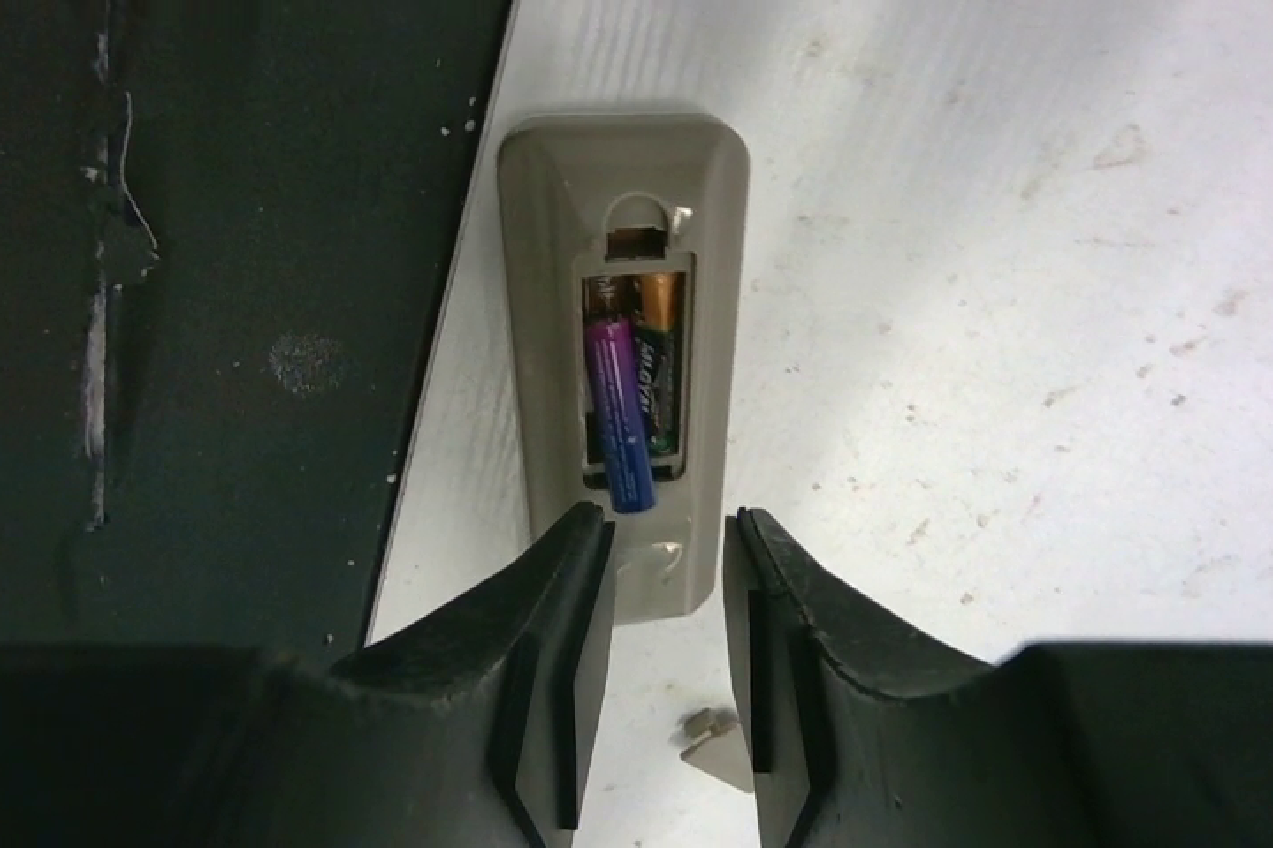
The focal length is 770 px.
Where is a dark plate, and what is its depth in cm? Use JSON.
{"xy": [204, 354], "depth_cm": 16.0}
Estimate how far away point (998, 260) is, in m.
0.20
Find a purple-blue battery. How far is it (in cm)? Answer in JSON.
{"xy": [616, 398], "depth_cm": 16.3}
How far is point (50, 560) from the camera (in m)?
0.17
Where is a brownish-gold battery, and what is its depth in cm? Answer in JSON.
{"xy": [658, 354], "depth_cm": 16.3}
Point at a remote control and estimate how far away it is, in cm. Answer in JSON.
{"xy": [540, 265], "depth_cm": 14.7}
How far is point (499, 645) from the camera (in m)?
0.08
